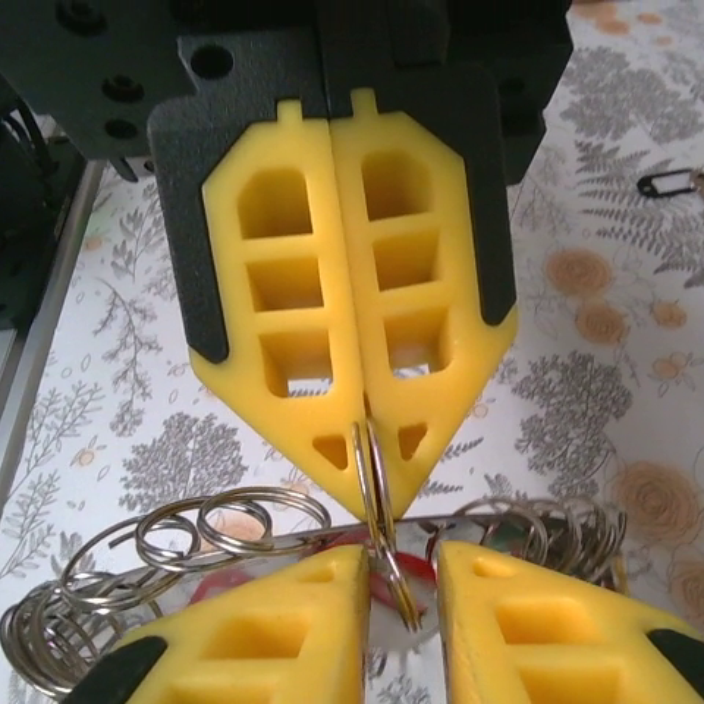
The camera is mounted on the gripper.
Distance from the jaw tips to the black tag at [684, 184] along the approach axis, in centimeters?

around 33.3 cm

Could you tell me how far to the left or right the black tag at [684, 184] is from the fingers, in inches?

7.8 in to the right

